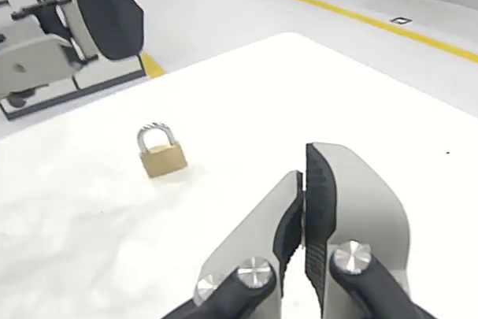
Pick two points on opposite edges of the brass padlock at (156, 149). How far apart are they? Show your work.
Real size ≈ 4.2 cm
Endpoints: (140, 155), (177, 142)
Size in pixels = √((177 - 140)² + (155 - 142)²) = 39 px
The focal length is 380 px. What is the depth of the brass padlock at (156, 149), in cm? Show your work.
Distance from the camera = focal length × real size / size in pixels = 380 × 4.2 / 39 = 40.9 cm
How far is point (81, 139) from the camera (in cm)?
48.7
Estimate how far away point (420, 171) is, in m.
0.377
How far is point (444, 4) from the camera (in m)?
2.525
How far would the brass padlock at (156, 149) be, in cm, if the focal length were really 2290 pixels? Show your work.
Distance from the camera = focal length × real size / size in pixels = 2290 × 4.2 / 39 = 246.6 cm
